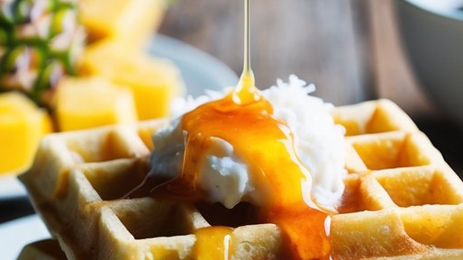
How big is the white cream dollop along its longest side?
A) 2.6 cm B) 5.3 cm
B
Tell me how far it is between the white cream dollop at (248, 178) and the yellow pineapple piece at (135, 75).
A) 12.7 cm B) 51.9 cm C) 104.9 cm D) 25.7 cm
D
